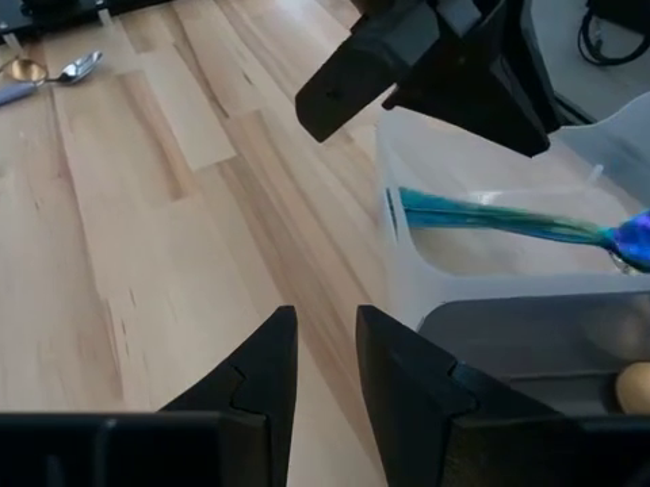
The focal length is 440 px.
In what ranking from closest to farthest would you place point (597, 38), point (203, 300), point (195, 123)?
point (203, 300) < point (195, 123) < point (597, 38)

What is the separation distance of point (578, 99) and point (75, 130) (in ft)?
6.251

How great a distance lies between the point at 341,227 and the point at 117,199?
180 millimetres

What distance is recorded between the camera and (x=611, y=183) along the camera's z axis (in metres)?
0.341

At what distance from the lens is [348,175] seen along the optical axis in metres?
0.358

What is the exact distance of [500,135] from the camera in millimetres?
221

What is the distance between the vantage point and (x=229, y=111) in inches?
15.94

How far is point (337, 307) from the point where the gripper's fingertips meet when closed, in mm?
178

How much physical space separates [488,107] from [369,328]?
0.156 m

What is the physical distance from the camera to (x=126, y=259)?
304 millimetres

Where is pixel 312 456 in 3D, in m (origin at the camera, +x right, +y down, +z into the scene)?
(-0.007, 0.114, 0.232)

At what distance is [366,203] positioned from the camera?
34.0 cm

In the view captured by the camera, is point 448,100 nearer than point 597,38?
Yes

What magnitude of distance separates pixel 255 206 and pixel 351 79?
193mm

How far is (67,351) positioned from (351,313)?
0.593 feet

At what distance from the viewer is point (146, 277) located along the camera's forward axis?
295 millimetres

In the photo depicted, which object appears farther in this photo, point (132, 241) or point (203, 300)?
point (132, 241)

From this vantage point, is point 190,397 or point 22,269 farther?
point 22,269

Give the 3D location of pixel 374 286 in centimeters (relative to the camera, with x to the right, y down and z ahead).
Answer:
(3.2, 2.9, 29.7)

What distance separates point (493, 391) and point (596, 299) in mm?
174

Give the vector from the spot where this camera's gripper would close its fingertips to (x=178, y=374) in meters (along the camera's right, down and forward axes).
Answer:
(-0.090, 0.059, 0.146)

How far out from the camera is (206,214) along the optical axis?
330 mm

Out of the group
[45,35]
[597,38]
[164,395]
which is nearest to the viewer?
[164,395]

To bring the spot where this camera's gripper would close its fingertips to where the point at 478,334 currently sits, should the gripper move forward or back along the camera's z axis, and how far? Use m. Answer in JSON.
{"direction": "forward", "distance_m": 0.109}

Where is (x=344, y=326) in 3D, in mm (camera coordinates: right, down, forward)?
(12, 53, 278)

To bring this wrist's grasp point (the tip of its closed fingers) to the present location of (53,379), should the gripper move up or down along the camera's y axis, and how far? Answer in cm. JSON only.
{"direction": "down", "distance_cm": 6.3}

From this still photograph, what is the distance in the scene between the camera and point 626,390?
0.789 feet
